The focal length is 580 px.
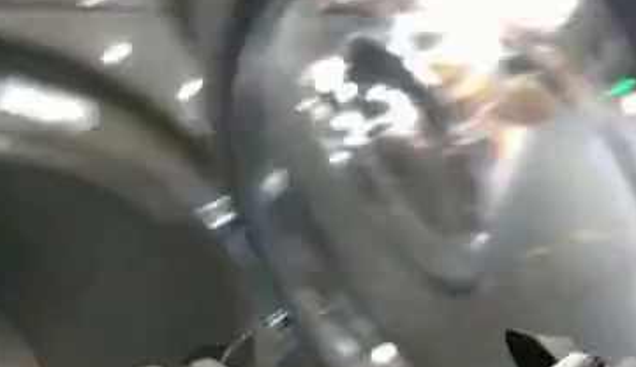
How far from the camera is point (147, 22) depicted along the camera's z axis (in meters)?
0.620

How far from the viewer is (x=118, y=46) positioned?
0.575m

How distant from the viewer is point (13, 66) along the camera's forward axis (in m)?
0.496

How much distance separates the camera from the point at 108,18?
582mm

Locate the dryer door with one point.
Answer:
(481, 177)

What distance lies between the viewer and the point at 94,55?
547 mm

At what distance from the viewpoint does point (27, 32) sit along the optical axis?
0.504m
